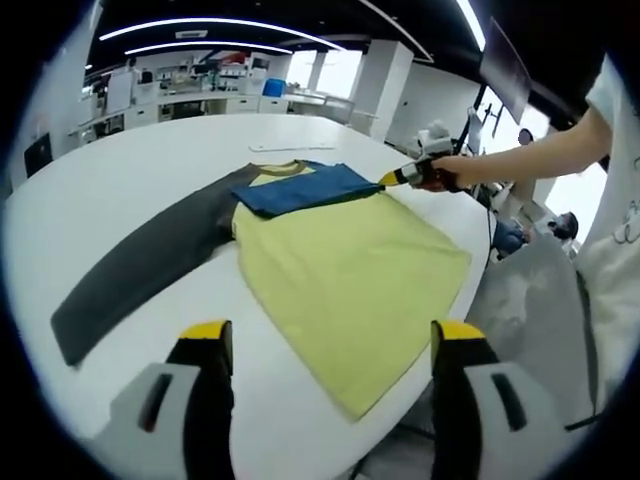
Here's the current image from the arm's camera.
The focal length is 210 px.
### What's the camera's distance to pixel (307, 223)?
It's 31.5 cm away.

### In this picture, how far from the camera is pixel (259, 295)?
Somewhere near 20.5 cm.

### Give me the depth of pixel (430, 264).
Depth: 31.4 cm.

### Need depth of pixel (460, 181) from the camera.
Roughly 37.1 cm.

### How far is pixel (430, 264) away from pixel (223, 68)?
Straight line: 658.9 cm.

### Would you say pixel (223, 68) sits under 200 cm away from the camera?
No

